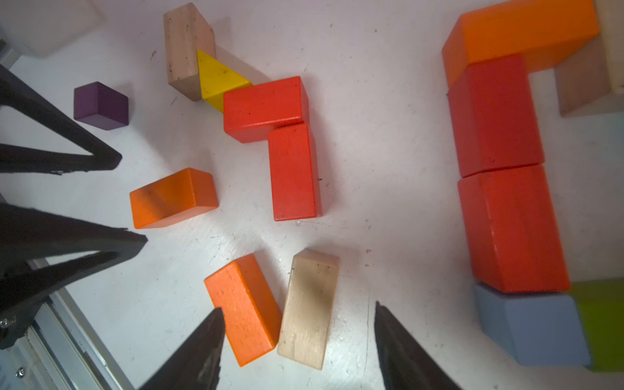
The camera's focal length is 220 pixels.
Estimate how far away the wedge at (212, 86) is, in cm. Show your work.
Real span ≈ 2.9 cm
Edge pixels: (204, 99), (226, 66)
Span in the image = √((226 - 204)² + (99 - 66)²) = 40 px
Distance from the camera = focal length × real span / span in the image = 220 × 2.9 / 40 = 15.9 cm
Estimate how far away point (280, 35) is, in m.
0.19
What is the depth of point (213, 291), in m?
0.15
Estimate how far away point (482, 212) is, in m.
0.12
